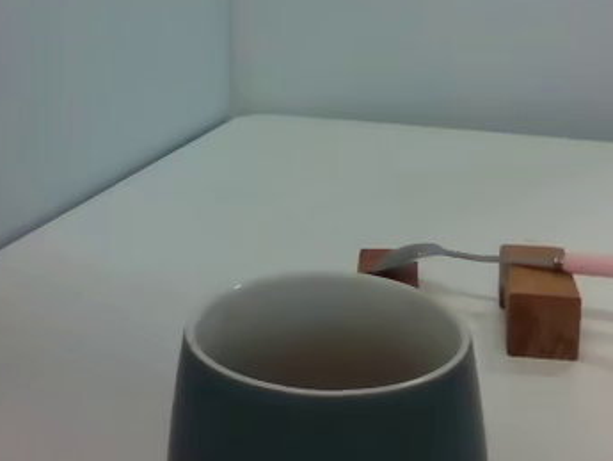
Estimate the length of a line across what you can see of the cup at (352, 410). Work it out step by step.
True span ≈ 8.0 cm
Edge pixels: (173, 410), (482, 410)
Apparent span = 482 − 173 = 309 px
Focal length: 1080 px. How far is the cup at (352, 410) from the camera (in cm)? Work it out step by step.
Depth = focal length × true span ÷ apparent span = 1080 × 8.0 ÷ 309 = 28.0 cm
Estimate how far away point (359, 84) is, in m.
0.86
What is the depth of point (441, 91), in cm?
84.4
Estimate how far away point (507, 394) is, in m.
0.44
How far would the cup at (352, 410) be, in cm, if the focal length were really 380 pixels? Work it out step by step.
Depth = focal length × true span ÷ apparent span = 380 × 8.0 ÷ 309 = 9.8 cm
